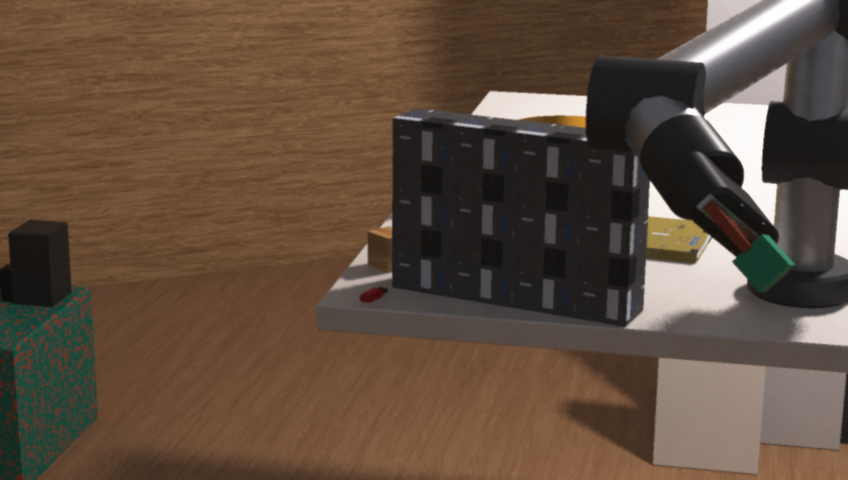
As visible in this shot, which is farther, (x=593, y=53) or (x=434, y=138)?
(x=593, y=53)

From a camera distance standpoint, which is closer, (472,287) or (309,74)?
(472,287)

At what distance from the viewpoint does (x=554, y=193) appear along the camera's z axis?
5.635 feet

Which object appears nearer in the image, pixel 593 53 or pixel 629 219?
pixel 629 219

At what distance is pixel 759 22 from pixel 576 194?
0.845 ft

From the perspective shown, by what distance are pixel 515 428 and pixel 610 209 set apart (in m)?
1.960

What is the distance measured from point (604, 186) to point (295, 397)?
7.111 feet

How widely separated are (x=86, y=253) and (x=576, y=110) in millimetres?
2131

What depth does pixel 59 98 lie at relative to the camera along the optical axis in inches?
170.33

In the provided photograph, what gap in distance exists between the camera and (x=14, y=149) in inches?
170.02

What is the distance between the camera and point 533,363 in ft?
13.048

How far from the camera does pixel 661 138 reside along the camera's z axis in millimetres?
1443

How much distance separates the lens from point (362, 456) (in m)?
3.455

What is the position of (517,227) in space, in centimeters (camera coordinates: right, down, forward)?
(10.1, -1.3, 174.8)

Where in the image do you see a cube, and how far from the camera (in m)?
[763,263], 1.328 m

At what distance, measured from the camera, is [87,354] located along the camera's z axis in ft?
11.628

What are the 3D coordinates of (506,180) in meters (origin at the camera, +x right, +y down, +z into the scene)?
(0.089, -0.064, 1.739)

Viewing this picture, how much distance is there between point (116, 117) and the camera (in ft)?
14.435
